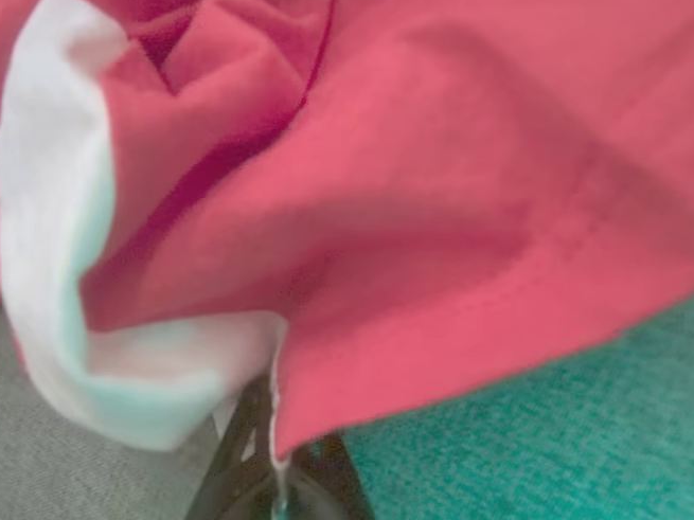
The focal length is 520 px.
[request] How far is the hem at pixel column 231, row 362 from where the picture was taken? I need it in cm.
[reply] 8.4cm
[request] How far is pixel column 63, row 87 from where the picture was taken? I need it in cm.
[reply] 7.7cm
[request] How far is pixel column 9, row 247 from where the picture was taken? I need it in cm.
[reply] 7.5cm
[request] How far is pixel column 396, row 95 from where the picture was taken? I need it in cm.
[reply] 8.2cm
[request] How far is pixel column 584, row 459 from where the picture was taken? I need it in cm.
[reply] 7.9cm
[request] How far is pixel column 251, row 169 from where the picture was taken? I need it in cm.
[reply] 8.2cm
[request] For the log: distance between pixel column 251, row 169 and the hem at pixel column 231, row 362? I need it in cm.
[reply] 3.1cm
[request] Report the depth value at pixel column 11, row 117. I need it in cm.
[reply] 8.1cm
